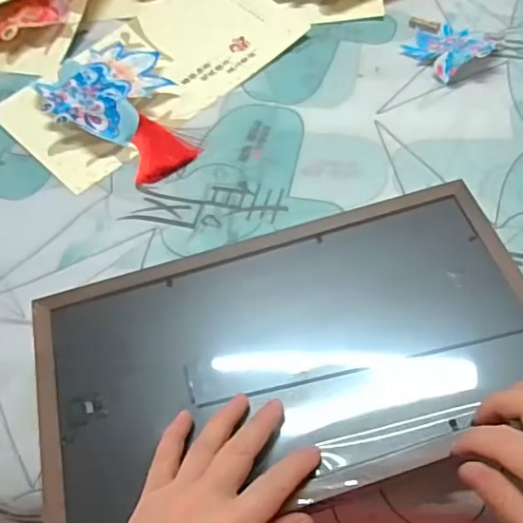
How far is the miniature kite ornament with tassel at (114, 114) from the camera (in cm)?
54.2
